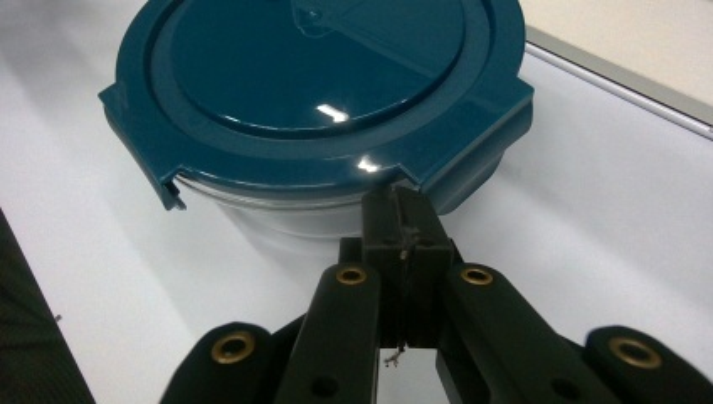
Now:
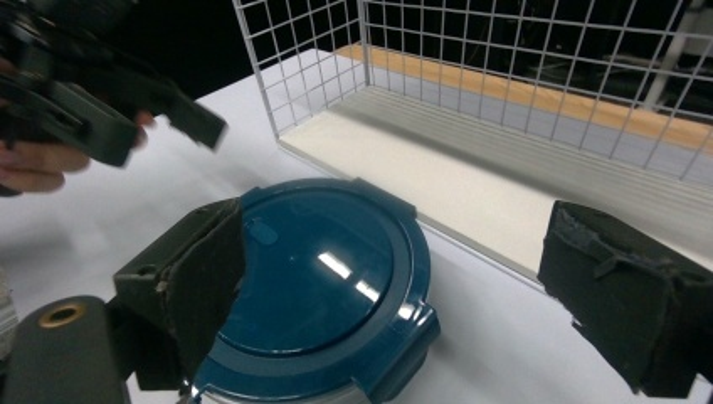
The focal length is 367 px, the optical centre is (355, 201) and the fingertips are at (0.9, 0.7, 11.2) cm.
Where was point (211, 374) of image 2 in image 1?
[191, 156]
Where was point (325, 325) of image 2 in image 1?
[362, 98]
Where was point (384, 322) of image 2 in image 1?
[454, 98]
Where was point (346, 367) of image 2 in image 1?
[394, 152]
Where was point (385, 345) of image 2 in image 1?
[454, 128]
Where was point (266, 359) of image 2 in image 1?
[273, 139]
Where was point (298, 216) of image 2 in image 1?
out of view
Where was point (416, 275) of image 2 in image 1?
[501, 44]
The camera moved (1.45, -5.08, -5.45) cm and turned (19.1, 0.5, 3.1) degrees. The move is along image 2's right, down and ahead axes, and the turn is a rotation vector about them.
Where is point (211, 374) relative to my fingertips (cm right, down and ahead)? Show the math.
Match in image 1: (191, 156)
Lens distortion: small
Corrected for the turn = (191, 156) rotated by (-19.1, -0.5, -3.1) degrees = (185, 289)
Disparity in y = 289 - 374 = -85 px
Pixels from centre = 289 - 201 = 88 px
Depth = (focal length * move down - pixels from centre * move ahead) / disparity = (367 * (-5.08) - 88 * (-5.45)) / (-85) = (-1864.36 - (-479.6)) / (-85) = -1384.76 / (-85) = 16.3 cm
Right of the camera ≈ -6.5 cm
Down from the camera ≈ 7.7 cm
Offset = (right, down, depth) - fingertips = (-6.5, 7.7, 16.3) - (0.9, 0.7, 11.2) = (-7.4, 7.0, 5.1) cm
Is that point where the fingertips would close? no
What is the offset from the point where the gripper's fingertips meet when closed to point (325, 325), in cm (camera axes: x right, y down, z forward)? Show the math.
Match in image 1: (362, 98)
Lens distortion: small
Corrected for the turn = (362, 98) rotated by (-19.1, -0.5, -3.1) degrees = (356, 223)
Disparity in y = 223 - 325 = -102 px
Pixels from centre = 223 - 201 = 22 px
Depth = (focal length * move down - pixels from centre * move ahead) / disparity = (367 * (-5.08) - 22 * (-5.45)) / (-102) = (-1864.36 - (-119.9)) / (-102) = -1744.46 / (-102) = 17.1 cm
Right of the camera = (x - centre x) * depth / focal length = (325 - 355) * 17.1 / 367 = -1.4 cm
Down from the camera = (y - centre y) * depth / focal length = (325 - 201) * 17.1 / 367 = 5.8 cm
Offset = (right, down, depth) - fingertips = (-1.4, 5.8, 17.1) - (0.9, 0.7, 11.2) = (-2.3, 5.1, 5.9) cm
Is that point where the fingertips would close? no
